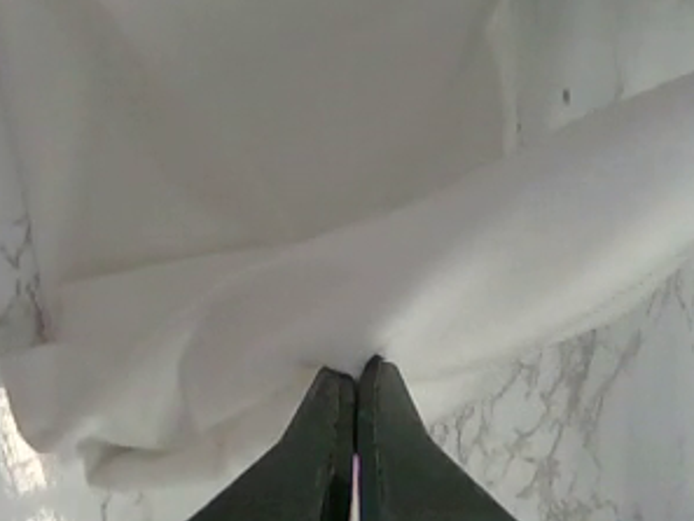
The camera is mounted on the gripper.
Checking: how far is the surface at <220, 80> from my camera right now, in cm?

31.0 centimeters

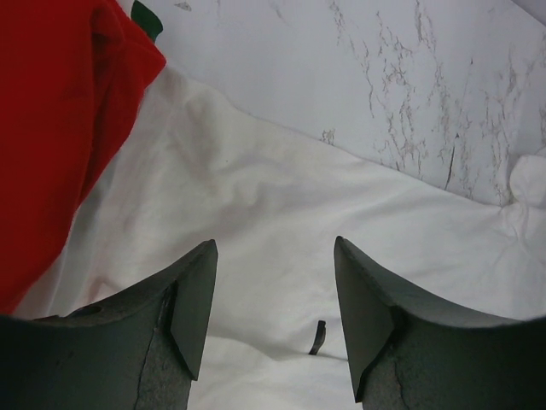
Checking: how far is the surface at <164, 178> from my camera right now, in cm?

24.4 centimeters

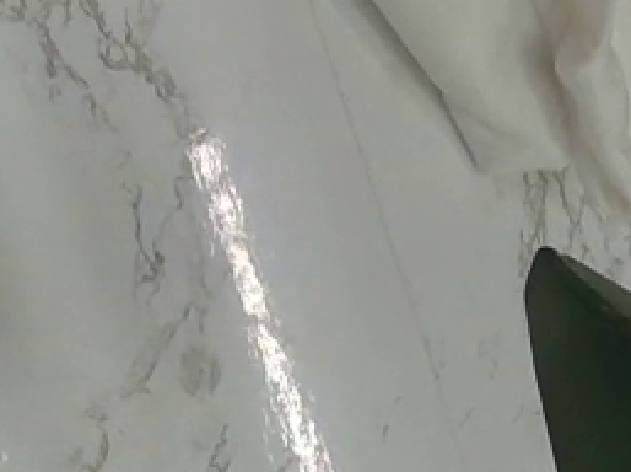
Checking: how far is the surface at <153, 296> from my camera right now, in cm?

24.8 centimeters

